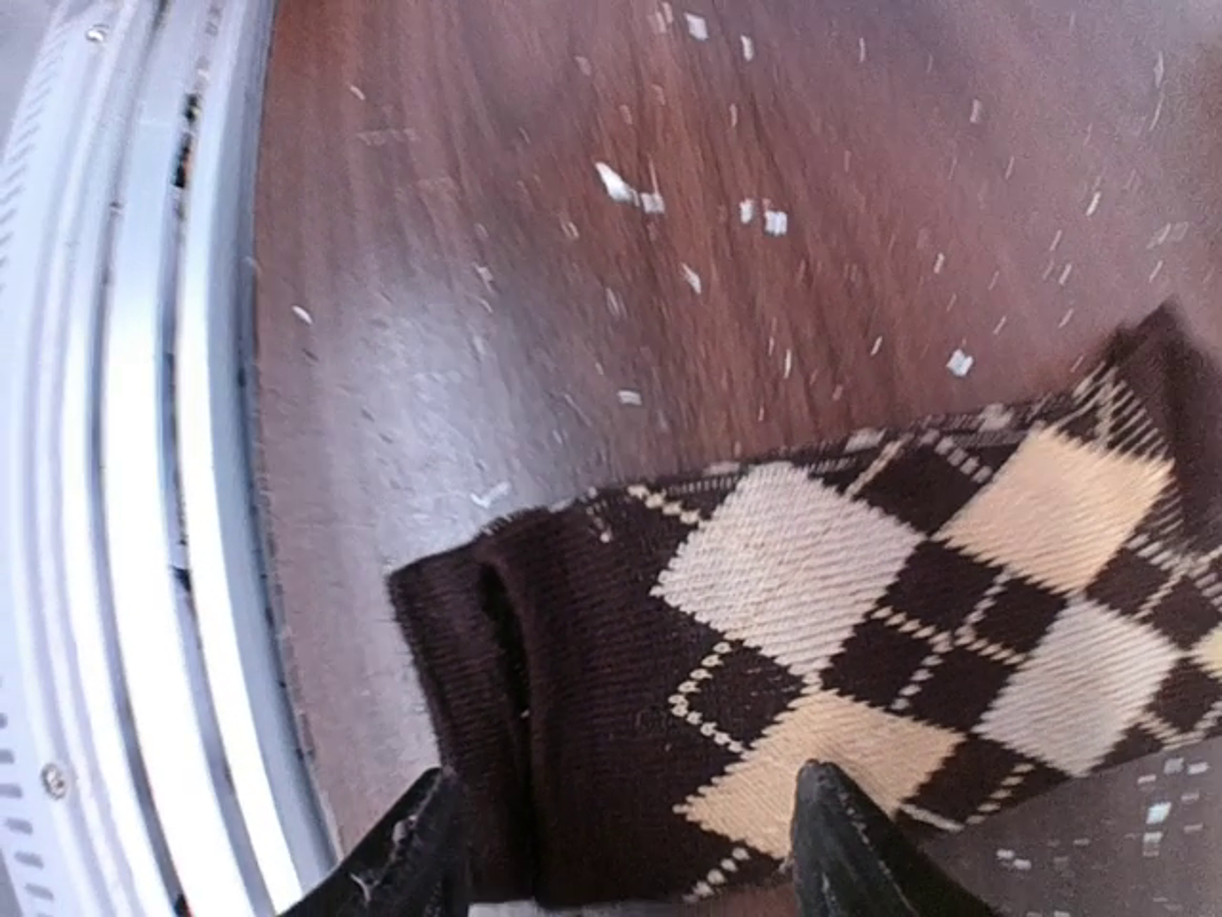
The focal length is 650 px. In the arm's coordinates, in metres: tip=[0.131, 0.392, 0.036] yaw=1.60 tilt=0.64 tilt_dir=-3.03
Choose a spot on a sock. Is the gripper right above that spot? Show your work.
Sock: at (957, 610)
Going straight down, the gripper lands at: (634, 781)
Error right in the image ≈ 0.061 m
Error up in the image ≈ 0.027 m
Image right, in the arm's axes = (cos(yaw), sin(yaw)) = (cos(1.60), sin(1.60)) = (-0.029, 1.000)
Image up, in the arm's axes = (-sin(yaw), cos(yaw)) = (-1.000, -0.029)
Move = error right · image right + error up · image up = 0.061 · (-0.029, 1.000) + 0.027 · (-1.000, -0.029) = (-0.029, 0.060) m
Target = tip + move = (0.131, 0.392) + (-0.029, 0.060) = (0.102, 0.452) m
Length of the move = √((-0.029)² + 0.060²) = 0.067 m
Lined up (within 0.02 m)? 0.067 ≥ 0.02, so no
